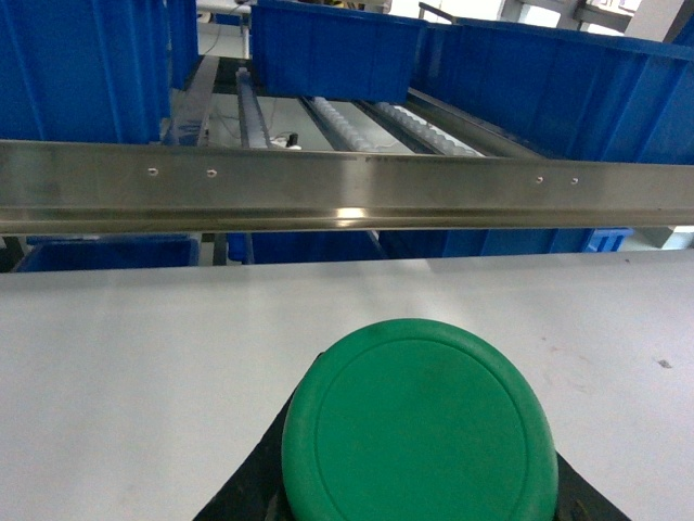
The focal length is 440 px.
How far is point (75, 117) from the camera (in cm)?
39.9
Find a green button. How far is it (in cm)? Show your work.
Pixel: (418, 417)
Edge pixels: (285, 419), (547, 419)
Size in pixels = 547 - 285 = 262 px
Physical size ≈ 4.1 cm
Distance = focal length * physical size / size in pixels = 440 * 4.1 / 262 = 6.9 cm
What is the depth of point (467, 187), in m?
0.54
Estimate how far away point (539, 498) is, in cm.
6.0
